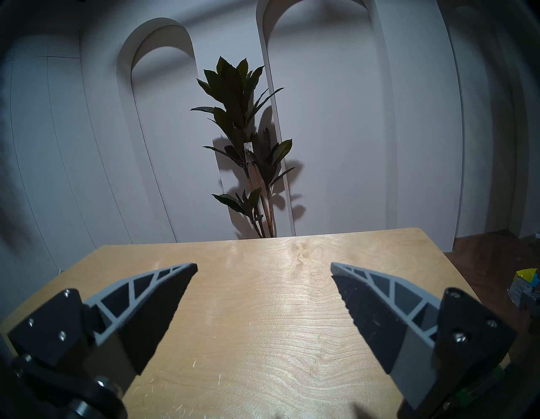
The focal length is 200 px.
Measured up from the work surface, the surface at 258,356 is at 0.000 meters.
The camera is 0.296 meters above the work surface.
